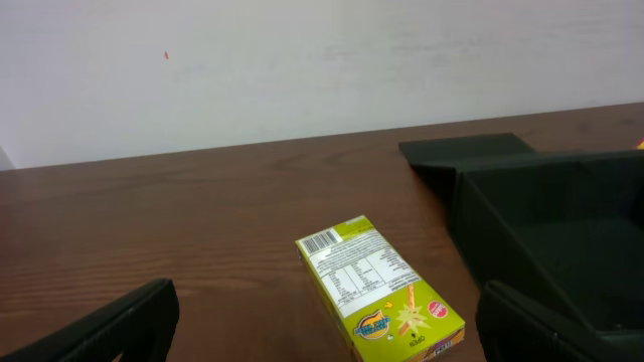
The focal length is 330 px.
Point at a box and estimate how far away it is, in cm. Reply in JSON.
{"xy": [398, 323], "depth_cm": 24.1}
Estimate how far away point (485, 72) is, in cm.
57.8
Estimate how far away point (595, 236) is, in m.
0.334
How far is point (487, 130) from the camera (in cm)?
57.7
